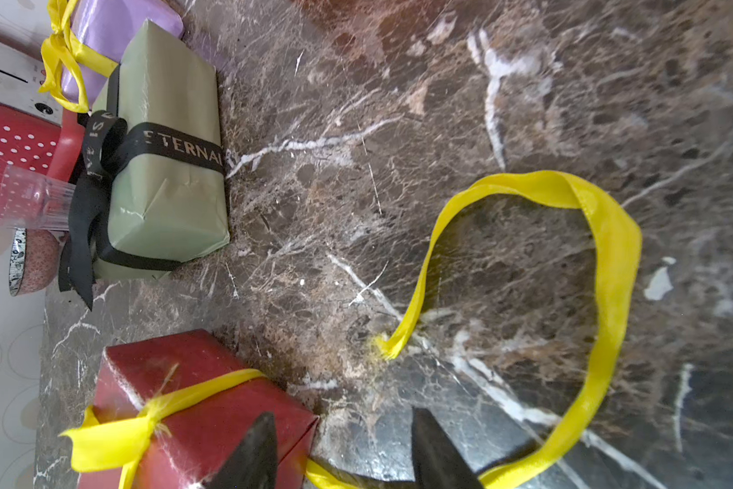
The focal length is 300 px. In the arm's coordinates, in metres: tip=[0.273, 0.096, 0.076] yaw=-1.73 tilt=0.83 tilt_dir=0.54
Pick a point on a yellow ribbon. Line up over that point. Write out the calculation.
Yellow ribbon: pixel (610, 276)
Where the gripper would land: (423, 380)
Gap right in the image: about 0.074 m
Gap up in the image: about 0.045 m
Image right, in the arm's axes = (cos(yaw), sin(yaw)) = (cos(-1.73), sin(-1.73)) = (-0.159, -0.987)
Image up, in the arm's axes = (-sin(yaw), cos(yaw)) = (0.987, -0.159)
Move = gap right * image right + gap up * image up = 0.074 * (-0.159, -0.987) + 0.045 * (0.987, -0.159) = (0.033, -0.080) m
Goal = tip + move = (0.273, 0.096) + (0.033, -0.080) = (0.306, 0.016) m
Distance to move = sqrt(0.033^2 + (-0.080)^2) = 0.087 m
Lined up before the move (within 0.02 m)? 0.087 >= 0.02, so no
